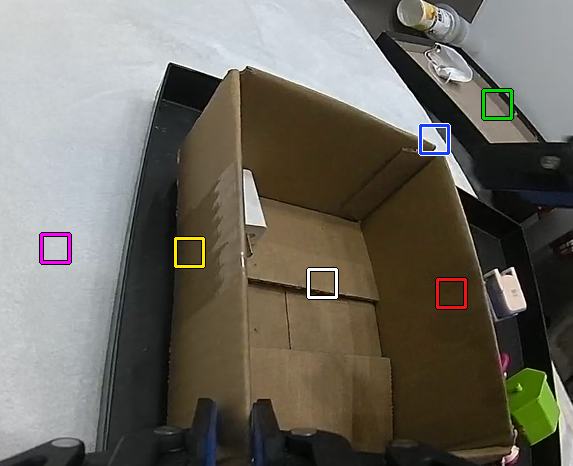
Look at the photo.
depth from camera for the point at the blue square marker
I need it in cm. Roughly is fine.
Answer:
56
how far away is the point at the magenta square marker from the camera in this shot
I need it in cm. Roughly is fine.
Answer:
24
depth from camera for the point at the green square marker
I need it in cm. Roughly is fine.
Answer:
94
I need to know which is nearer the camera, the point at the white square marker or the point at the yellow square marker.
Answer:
point at the yellow square marker
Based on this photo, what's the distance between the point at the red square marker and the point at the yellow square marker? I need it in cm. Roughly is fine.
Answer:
15
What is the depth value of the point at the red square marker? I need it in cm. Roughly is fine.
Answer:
26
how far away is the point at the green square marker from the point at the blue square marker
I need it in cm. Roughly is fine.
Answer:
51
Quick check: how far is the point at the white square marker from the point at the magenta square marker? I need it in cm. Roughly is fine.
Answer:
16
